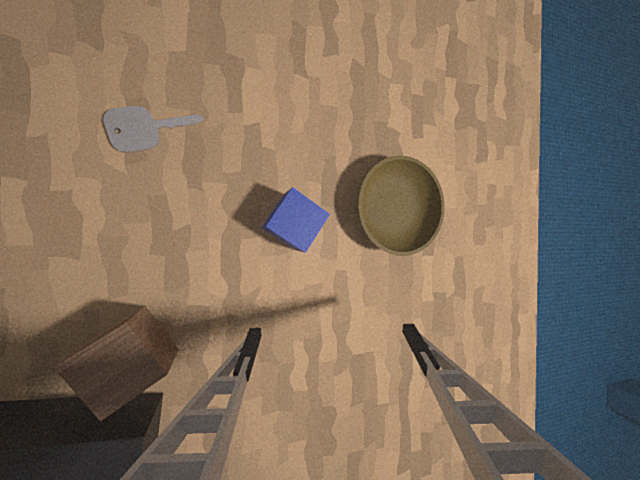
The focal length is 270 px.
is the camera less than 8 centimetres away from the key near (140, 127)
no
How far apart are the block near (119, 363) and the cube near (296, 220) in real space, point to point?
12.7 centimetres
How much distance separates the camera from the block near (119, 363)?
14.7 centimetres
